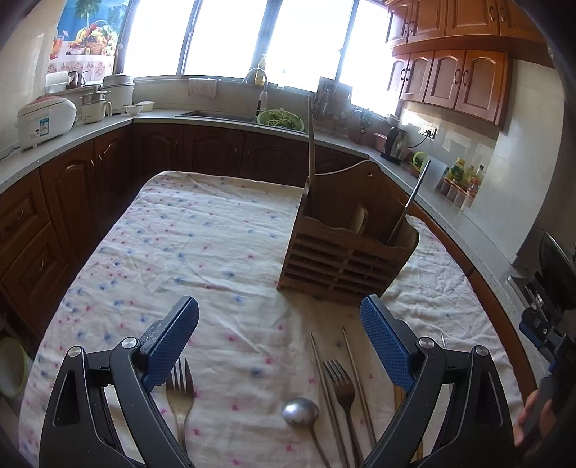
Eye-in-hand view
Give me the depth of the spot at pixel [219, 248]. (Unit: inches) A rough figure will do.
13 inches

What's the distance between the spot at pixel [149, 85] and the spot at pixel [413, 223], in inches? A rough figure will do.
79 inches

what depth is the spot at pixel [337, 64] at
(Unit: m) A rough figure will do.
1.41 meters

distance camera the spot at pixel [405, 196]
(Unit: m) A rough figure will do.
0.82 meters

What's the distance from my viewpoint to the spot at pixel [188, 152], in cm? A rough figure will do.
114 centimeters

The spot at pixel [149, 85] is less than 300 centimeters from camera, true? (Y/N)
Y

